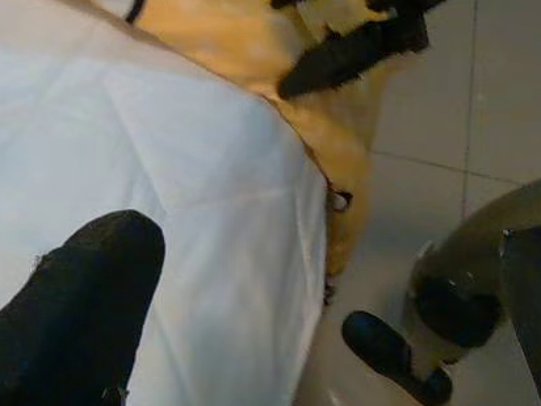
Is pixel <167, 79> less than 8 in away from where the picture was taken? no
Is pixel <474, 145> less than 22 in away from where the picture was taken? no
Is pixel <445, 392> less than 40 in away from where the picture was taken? yes
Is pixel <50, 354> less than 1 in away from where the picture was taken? no
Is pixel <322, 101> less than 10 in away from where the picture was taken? no
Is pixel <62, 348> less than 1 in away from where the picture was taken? no
